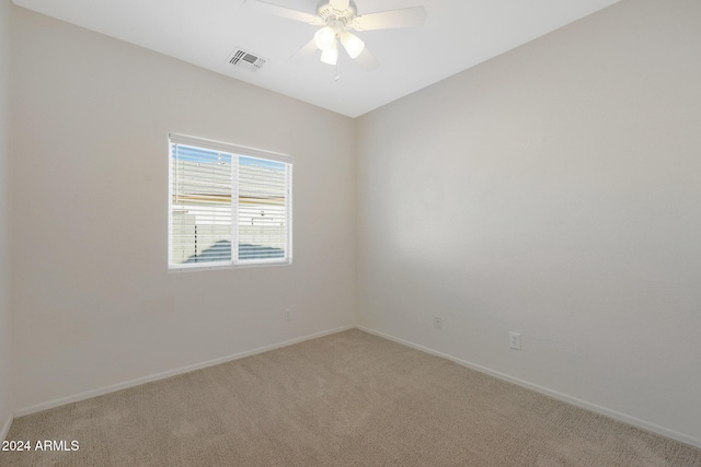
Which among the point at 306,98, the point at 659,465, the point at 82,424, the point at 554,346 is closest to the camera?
the point at 659,465

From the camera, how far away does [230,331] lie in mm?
2938

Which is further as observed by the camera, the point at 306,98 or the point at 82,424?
the point at 306,98

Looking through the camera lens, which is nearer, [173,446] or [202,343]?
[173,446]

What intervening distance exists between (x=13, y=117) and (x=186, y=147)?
1.04 meters

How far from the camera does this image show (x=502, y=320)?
2.59m

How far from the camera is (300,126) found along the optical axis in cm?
344

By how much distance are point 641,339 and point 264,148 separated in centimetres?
338

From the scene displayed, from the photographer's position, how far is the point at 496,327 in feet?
8.61

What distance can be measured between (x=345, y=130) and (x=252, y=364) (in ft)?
9.42

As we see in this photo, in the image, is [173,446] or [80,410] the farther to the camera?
[80,410]

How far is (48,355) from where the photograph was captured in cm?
212

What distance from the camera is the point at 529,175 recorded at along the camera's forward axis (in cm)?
243

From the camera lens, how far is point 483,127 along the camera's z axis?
2.71 meters

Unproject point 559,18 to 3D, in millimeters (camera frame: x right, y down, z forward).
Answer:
(1469, -1519, 2146)

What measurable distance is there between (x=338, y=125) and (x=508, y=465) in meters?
3.53

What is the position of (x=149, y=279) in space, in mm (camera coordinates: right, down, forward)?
(-1648, 377, 2500)

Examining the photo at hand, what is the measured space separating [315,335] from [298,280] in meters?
0.69

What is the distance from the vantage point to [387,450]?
1.73m

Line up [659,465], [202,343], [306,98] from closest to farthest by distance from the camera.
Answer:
[659,465]
[202,343]
[306,98]

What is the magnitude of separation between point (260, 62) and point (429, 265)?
2.48m

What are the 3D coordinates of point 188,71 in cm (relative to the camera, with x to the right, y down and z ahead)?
(-143, -144, 270)

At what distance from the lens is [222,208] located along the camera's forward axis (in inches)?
117
